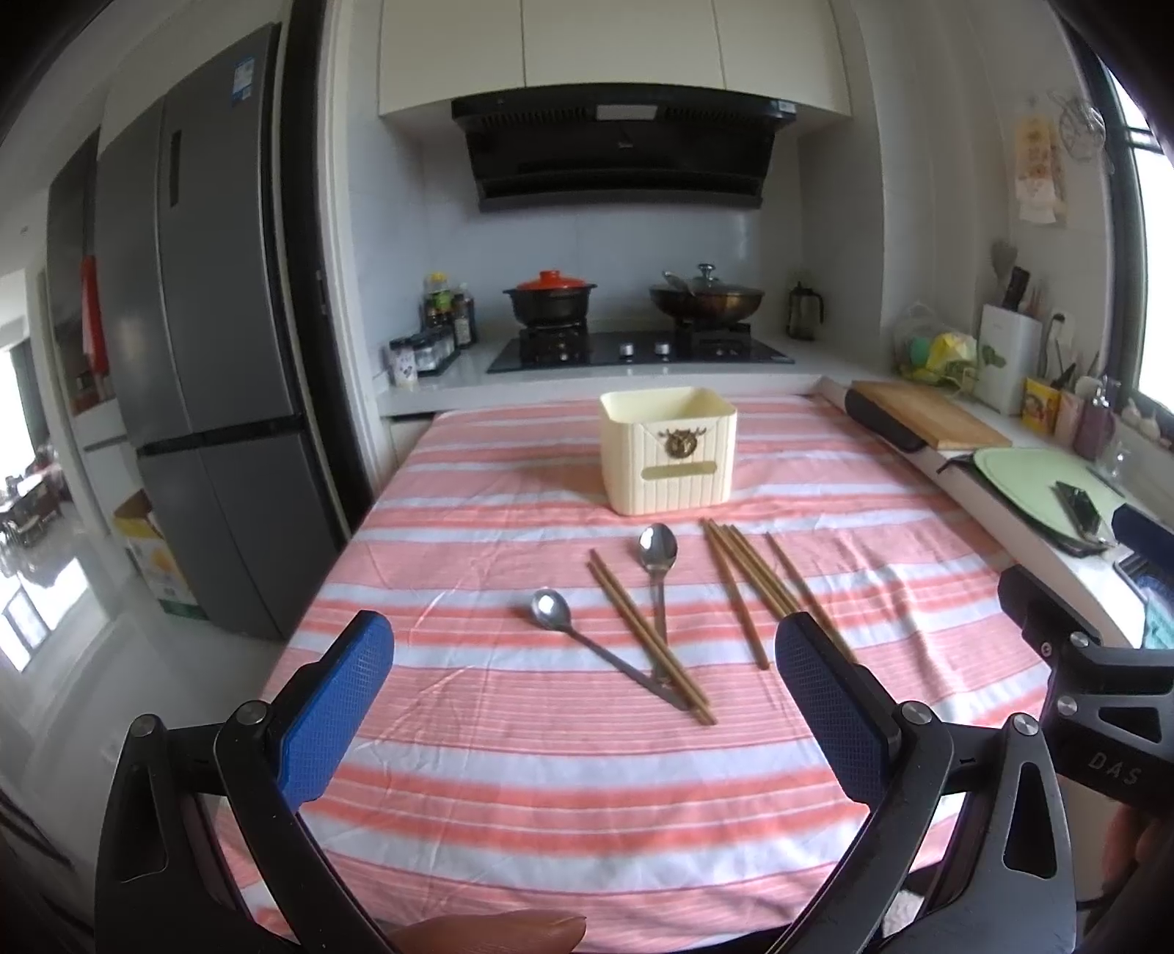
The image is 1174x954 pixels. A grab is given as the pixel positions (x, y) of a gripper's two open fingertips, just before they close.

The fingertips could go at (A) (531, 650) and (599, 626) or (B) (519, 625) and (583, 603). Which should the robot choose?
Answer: B

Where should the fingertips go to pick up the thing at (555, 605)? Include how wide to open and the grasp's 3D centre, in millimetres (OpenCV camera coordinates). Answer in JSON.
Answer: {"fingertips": [[525, 621], [576, 605]], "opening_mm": 51, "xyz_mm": [-30, 118, 411]}

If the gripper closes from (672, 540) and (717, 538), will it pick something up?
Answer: No

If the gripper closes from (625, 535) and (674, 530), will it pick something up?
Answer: No

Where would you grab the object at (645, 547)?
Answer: [[632, 555], [682, 549]]

